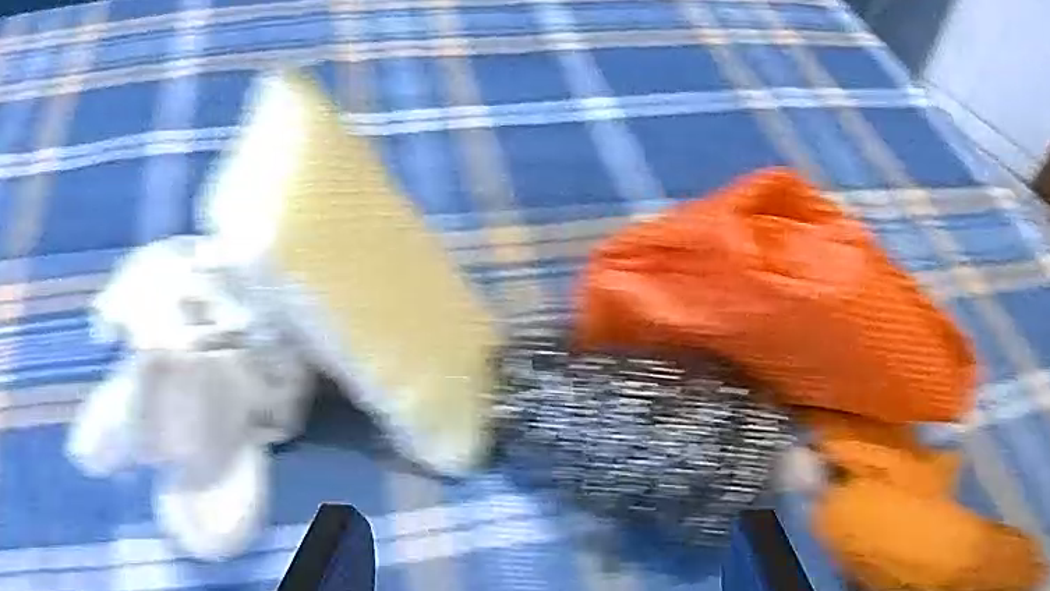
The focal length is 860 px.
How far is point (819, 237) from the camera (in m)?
0.169
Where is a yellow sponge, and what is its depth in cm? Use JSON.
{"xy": [322, 240], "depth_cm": 16.3}
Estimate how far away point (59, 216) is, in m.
0.238
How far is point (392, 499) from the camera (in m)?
0.192
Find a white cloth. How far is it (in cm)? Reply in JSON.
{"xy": [207, 385], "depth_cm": 16.2}
